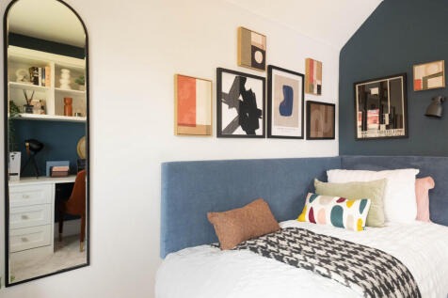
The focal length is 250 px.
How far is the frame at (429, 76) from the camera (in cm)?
205.0
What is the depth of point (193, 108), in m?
1.603
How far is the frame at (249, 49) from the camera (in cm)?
193.3
